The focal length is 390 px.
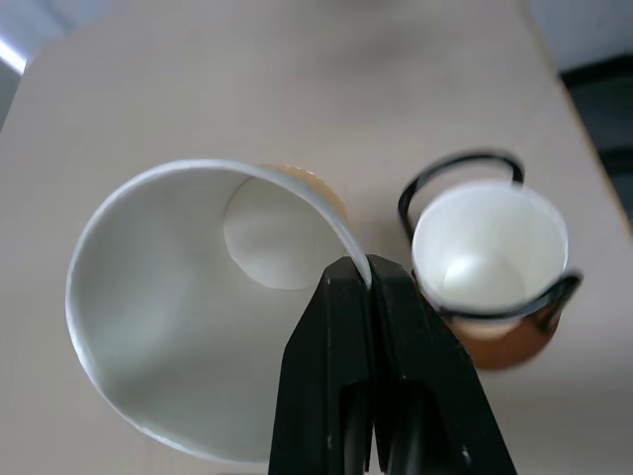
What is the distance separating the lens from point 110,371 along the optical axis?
90 millimetres

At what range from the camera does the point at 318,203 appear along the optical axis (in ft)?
0.27

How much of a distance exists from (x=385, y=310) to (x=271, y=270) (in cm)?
9.7

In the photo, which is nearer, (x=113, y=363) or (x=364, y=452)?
(x=364, y=452)

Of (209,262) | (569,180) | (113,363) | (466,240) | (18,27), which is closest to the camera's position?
(113,363)

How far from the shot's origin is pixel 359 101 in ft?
1.33

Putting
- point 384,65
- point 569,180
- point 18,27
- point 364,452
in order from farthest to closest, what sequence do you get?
point 18,27
point 384,65
point 569,180
point 364,452

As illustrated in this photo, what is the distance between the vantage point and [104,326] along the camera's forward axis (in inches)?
3.64

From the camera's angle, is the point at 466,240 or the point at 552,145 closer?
the point at 466,240

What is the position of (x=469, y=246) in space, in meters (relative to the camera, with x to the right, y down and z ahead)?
(0.098, 0.005, 0.251)

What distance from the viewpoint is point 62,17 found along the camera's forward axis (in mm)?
783

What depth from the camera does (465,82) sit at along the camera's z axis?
0.37 meters

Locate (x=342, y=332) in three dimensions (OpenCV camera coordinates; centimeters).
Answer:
(0.4, 1.6, 6.5)

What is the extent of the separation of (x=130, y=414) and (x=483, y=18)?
18.19 inches

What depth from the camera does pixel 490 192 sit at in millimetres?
218

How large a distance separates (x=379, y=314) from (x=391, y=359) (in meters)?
0.01

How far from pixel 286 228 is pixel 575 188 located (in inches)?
10.51

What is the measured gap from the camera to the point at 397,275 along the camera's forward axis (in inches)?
3.03

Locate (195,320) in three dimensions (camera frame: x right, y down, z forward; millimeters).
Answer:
(-40, 27, 129)

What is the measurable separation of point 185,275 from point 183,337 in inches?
0.93

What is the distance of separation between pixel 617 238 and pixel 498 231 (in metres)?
0.12

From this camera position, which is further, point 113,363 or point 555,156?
point 555,156

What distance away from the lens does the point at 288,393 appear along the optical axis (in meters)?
0.06
